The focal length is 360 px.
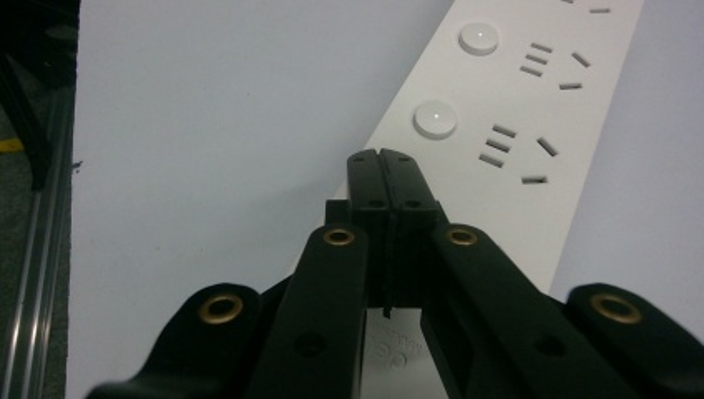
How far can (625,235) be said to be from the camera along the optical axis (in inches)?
5.42

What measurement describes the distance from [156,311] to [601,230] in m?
0.172

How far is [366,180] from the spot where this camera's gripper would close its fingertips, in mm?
21

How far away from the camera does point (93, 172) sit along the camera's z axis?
15.9 cm

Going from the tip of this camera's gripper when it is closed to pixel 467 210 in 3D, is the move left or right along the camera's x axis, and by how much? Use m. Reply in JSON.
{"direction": "right", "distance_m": 0.026}

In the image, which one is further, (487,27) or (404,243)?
(487,27)

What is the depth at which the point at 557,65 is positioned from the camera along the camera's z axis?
0.434ft

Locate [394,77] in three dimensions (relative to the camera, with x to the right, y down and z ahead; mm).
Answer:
(20, -59, 174)

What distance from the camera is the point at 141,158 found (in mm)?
161

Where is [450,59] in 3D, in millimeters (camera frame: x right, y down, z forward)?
(37, -53, 136)

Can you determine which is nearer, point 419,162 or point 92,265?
point 419,162

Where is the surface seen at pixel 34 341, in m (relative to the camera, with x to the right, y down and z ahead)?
(-0.660, 0.294, 0.743)

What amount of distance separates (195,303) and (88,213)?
0.402ft

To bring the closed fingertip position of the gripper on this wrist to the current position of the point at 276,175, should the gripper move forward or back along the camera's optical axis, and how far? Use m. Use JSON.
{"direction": "forward", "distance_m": 0.043}

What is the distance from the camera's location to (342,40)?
186 mm

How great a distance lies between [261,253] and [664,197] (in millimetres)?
162

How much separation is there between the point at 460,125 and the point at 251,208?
0.088 metres

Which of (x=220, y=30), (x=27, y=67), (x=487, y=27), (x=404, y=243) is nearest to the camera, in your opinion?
(x=404, y=243)

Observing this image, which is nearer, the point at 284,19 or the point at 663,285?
the point at 663,285

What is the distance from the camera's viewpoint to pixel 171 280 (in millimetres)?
138

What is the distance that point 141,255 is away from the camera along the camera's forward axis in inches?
5.59

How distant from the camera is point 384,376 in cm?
8.5

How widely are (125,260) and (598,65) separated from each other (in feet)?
0.639

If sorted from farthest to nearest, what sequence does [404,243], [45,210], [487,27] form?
[45,210]
[487,27]
[404,243]

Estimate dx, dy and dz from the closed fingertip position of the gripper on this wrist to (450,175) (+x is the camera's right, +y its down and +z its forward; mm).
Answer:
(22, -10, 4)

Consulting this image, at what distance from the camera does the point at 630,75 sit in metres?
0.170
